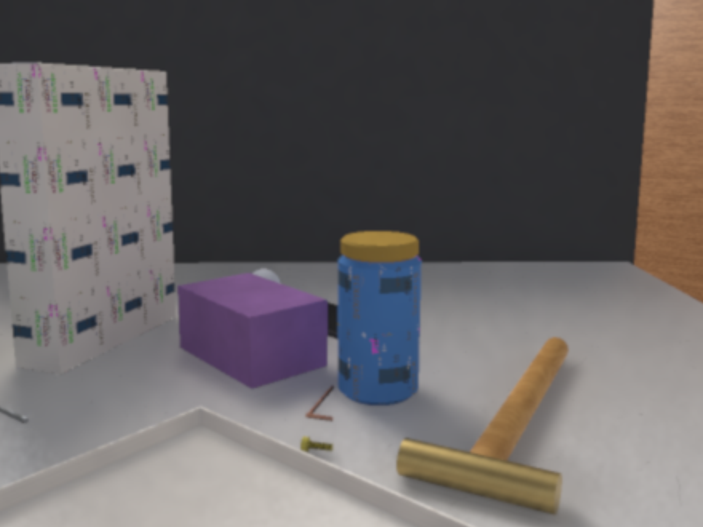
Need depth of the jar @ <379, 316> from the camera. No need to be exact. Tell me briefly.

Somewhere near 0.60 metres.

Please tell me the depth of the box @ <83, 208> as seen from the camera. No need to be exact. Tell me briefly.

I'd estimate 0.71 metres.

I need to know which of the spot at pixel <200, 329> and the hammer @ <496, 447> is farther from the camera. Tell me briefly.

That's the spot at pixel <200, 329>.

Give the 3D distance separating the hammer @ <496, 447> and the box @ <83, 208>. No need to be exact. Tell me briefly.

Close to 0.46 metres.

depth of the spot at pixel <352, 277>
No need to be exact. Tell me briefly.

The depth is 0.61 metres.

